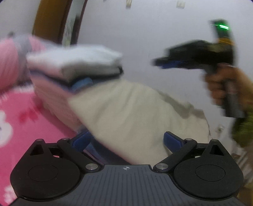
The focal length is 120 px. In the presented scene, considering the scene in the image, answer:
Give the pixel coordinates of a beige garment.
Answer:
(131,114)

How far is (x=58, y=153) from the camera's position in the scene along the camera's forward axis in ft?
0.262

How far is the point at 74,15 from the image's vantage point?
76.15 inches

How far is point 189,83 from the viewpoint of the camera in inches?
39.41

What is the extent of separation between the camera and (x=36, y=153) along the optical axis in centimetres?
6.9

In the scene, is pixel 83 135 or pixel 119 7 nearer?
pixel 83 135

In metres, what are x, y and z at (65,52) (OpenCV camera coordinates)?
(-0.142, -0.116, 0.231)

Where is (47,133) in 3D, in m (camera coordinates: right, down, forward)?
(-0.207, 0.078, 0.253)

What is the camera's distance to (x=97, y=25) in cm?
133.3

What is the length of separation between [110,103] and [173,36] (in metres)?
1.110

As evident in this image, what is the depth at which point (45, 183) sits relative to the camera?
38mm

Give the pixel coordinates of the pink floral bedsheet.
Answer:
(23, 111)

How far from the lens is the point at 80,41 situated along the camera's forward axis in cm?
156.1

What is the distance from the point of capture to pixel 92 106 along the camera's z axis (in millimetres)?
167

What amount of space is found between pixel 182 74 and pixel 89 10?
62.97 inches

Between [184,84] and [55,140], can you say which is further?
[184,84]

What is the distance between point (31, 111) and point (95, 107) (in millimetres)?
309

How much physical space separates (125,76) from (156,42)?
0.513 m

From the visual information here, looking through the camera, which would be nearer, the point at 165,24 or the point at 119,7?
the point at 165,24
